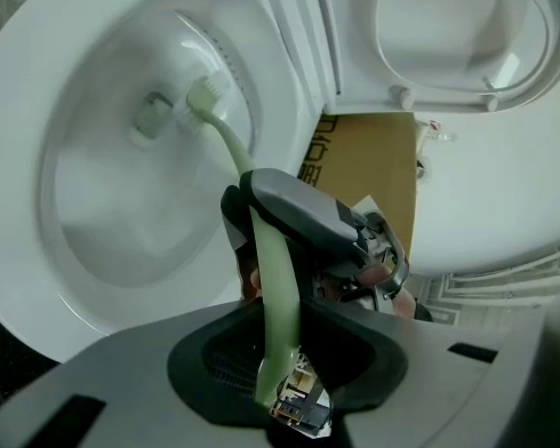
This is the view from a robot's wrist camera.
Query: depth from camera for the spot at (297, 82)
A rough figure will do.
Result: 9in
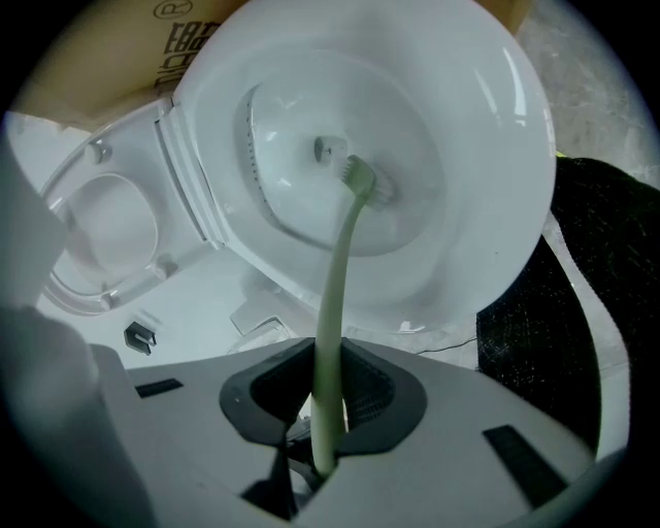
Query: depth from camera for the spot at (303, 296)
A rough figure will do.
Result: 9in
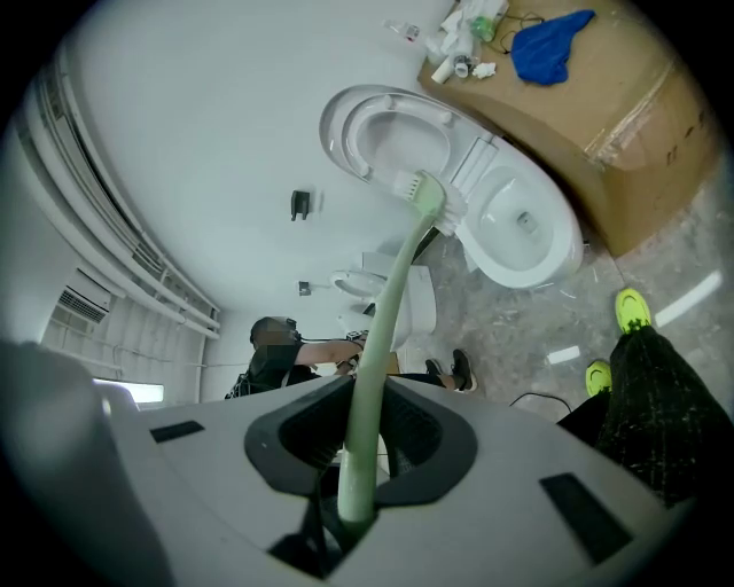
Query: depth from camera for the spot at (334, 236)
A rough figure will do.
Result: 56in
